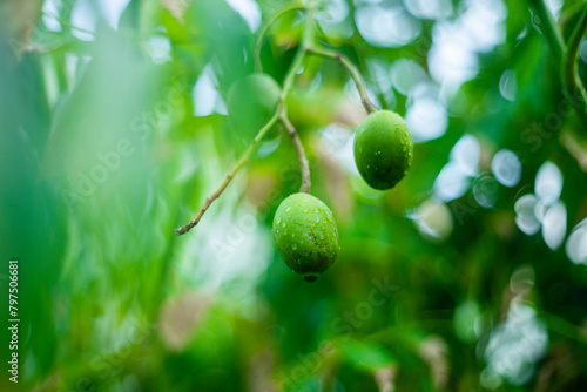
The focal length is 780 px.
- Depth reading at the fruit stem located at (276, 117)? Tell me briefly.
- About 61.6 centimetres from the camera.
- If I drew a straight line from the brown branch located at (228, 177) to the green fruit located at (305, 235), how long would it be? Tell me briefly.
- 7.1 centimetres
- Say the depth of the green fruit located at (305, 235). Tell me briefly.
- I'd estimate 56.1 centimetres.
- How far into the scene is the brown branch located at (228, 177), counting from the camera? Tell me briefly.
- Close to 54.1 centimetres.
